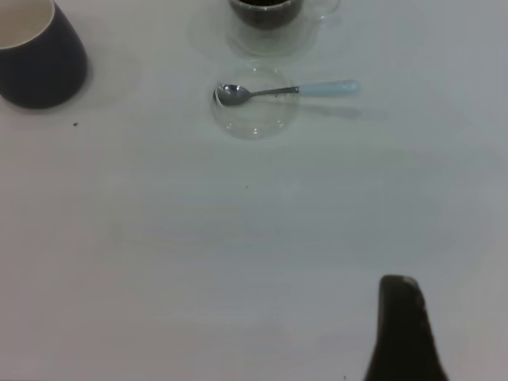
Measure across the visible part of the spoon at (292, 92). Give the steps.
Actual size ≈ 14.4 cm
Opposite edges: (214, 95), (358, 90)
Size in pixels = √((358 − 214)² + (95 − 90)²) = 144 px
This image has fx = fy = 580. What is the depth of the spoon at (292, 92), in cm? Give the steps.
Depth = focal length × actual size / size in pixels = 580 × 14.4 / 144 = 58.0 cm
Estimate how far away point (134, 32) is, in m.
0.636
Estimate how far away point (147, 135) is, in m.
0.564
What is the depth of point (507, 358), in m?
0.445
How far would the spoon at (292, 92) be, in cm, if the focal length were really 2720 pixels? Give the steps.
Depth = focal length × actual size / size in pixels = 2720 × 14.4 / 144 = 272.0 cm
